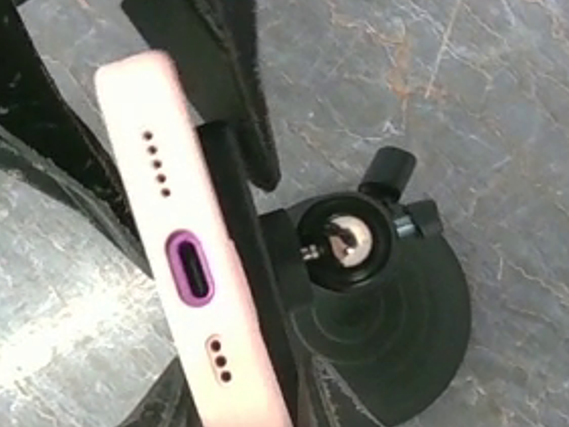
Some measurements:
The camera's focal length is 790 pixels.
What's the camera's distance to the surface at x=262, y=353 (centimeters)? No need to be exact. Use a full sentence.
The depth of the surface at x=262, y=353 is 11 centimeters.

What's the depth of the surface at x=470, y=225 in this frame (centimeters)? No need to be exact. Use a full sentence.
The surface at x=470, y=225 lies at roughly 38 centimeters from the camera.

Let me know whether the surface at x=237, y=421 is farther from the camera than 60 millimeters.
yes

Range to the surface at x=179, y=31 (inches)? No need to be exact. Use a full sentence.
Seen from the camera, the surface at x=179, y=31 lies at a depth of 8 inches.

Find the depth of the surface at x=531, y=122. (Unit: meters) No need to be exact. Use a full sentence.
The range from the camera to the surface at x=531, y=122 is 0.39 meters.

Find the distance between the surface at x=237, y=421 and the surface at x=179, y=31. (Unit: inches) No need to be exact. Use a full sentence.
The surface at x=179, y=31 lies at a distance from the surface at x=237, y=421 of about 5 inches.

